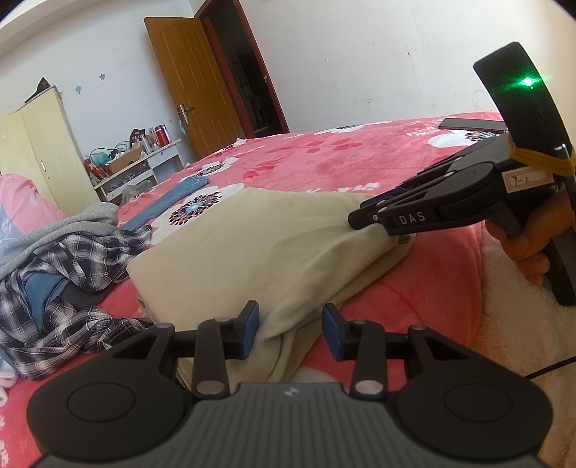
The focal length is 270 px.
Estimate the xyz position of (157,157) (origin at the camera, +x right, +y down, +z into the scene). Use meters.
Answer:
(-1.149, -0.774, 2.044)

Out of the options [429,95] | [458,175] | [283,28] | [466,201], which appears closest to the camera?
[466,201]

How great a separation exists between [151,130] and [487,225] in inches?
109.23

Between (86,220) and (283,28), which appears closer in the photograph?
(86,220)

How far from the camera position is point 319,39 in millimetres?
1403

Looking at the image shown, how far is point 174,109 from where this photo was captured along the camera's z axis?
2261 mm

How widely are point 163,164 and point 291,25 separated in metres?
1.585

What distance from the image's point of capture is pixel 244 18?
1.665 meters

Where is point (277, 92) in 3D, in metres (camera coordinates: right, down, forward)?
(-0.100, -1.312, 2.021)

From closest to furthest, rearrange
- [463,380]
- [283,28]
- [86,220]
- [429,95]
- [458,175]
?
[463,380]
[458,175]
[86,220]
[429,95]
[283,28]

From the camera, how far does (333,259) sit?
0.178m

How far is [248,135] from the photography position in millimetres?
2856

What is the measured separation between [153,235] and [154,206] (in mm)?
226

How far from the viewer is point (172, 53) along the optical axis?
1868mm

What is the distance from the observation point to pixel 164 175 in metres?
2.158

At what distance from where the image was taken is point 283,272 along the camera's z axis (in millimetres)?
183

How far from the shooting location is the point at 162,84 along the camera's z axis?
2123 millimetres

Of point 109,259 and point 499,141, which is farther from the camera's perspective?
point 109,259

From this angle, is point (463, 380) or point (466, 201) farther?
point (466, 201)

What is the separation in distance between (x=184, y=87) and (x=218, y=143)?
670 mm

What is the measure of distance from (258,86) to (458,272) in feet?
11.458

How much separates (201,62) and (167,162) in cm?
115.2

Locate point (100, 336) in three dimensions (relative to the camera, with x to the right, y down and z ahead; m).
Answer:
(-0.198, 0.095, 0.220)
